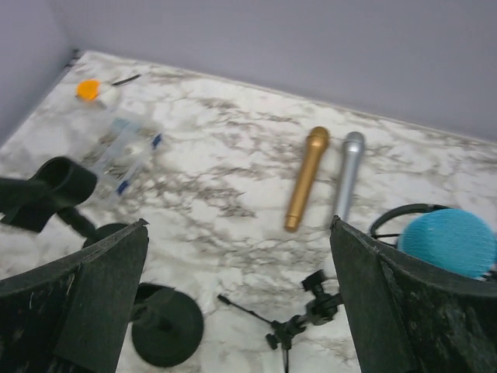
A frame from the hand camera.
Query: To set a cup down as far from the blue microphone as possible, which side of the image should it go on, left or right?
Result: left
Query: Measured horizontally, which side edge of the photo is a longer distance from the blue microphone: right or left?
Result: left
